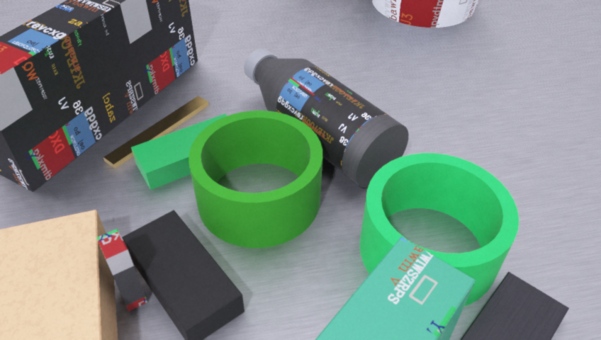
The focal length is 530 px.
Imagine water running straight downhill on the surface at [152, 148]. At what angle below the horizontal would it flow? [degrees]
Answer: 0
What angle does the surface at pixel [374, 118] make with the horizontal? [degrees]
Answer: 3
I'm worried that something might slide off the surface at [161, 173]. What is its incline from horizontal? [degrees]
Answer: 90
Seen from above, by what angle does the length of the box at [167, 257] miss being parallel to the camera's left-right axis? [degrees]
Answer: 52
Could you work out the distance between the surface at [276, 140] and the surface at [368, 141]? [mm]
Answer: 75
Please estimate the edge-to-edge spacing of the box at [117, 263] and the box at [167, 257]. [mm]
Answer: 4
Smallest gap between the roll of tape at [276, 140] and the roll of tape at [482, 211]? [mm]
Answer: 35
